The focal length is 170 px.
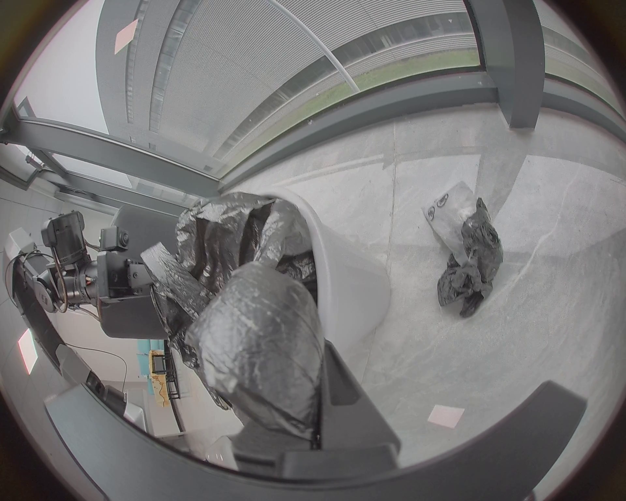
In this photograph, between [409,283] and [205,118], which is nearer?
[409,283]

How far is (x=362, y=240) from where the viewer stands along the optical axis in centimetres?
34.8

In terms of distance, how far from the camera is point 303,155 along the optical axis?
0.527 m

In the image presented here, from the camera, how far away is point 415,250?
0.273 meters

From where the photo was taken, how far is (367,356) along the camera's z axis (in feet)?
0.957

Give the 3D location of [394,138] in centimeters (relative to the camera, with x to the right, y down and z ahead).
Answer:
(19.0, -25.9, 32.1)

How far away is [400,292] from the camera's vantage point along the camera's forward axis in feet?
0.916

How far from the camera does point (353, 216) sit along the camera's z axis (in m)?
0.370

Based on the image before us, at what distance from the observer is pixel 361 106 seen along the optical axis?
1.112ft

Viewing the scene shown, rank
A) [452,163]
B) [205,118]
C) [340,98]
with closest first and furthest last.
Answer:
[452,163], [340,98], [205,118]

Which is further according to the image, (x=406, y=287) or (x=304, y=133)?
(x=304, y=133)

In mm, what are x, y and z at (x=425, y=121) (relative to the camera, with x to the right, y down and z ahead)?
(251, -287, 272)

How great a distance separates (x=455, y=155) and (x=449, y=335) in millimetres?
322

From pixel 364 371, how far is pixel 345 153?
51.5 cm

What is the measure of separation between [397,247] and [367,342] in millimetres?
193

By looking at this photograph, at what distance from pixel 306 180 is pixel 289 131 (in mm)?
231

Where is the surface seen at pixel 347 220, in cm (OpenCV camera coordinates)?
(7.9, -7.0, 37.9)

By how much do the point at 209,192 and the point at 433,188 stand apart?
122.6cm

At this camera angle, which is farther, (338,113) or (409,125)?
(338,113)

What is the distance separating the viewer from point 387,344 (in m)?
0.273

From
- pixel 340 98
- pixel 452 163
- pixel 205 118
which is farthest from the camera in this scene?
pixel 205 118

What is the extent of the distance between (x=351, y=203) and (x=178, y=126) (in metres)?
0.830

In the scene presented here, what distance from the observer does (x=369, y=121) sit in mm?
358
